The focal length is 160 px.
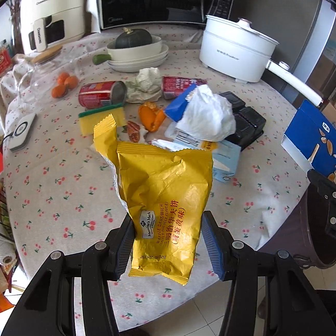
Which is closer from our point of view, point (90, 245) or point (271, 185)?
point (90, 245)

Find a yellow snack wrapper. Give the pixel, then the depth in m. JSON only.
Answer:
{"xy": [167, 199], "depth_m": 0.096}

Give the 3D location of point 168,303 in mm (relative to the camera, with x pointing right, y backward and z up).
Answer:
(-1, -136, -157)

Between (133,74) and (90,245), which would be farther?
(133,74)

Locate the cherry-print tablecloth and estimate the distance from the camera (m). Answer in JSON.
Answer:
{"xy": [59, 181], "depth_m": 0.204}

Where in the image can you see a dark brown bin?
[317,230]

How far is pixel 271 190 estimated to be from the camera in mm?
213

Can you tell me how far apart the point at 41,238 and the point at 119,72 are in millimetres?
424

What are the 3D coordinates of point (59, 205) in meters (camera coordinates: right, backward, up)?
(-0.158, -0.185, -0.053)

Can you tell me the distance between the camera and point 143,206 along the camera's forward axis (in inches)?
3.79

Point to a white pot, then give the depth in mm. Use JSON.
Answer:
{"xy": [234, 49], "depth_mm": 315}

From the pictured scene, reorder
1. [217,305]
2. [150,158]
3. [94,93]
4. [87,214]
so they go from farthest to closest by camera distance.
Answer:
[217,305]
[94,93]
[87,214]
[150,158]

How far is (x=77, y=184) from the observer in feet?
0.673

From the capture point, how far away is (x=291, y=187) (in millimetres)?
217

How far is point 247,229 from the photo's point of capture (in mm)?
188

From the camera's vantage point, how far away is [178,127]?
0.195 m

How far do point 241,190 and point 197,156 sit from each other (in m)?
0.163

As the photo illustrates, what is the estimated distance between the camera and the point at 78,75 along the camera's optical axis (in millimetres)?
332

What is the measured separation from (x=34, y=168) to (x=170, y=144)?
24.3 centimetres

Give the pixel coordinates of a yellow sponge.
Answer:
(99,118)

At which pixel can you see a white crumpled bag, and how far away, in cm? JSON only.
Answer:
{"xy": [206, 114], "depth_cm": 18.4}

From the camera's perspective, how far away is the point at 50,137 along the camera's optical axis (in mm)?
243

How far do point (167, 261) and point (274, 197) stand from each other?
7.90 inches
